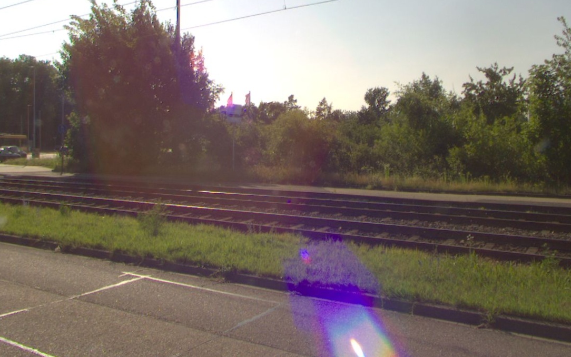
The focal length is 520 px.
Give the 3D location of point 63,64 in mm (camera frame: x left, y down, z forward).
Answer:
(14443, -7092, 32479)

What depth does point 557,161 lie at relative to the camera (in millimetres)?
19080

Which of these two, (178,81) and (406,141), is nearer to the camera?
(406,141)

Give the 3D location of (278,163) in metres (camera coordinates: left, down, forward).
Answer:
(0.36, -0.74, 25.65)

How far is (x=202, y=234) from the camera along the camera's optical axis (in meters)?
8.63

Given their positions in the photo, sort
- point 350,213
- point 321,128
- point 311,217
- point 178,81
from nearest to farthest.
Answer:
1. point 311,217
2. point 350,213
3. point 321,128
4. point 178,81

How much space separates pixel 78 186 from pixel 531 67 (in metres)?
18.4

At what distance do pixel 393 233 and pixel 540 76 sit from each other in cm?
1200

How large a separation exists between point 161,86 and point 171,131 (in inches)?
103

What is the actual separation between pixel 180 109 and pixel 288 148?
26.4 feet

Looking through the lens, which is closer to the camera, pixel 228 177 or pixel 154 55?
pixel 228 177

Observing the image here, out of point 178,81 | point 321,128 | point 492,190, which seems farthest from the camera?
point 178,81

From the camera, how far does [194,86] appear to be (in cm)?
3028

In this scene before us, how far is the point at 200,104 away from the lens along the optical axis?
97.8 ft

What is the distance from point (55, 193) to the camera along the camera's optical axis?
667 inches

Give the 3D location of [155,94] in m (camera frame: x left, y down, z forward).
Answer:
(7.94, -4.91, 30.80)

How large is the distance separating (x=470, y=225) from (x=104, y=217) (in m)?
7.84

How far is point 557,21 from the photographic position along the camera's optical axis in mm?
18497

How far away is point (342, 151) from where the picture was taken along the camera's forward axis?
945 inches

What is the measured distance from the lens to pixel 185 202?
1573cm

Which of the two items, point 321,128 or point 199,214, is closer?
point 199,214

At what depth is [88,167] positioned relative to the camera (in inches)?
1262

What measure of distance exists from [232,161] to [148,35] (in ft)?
28.4
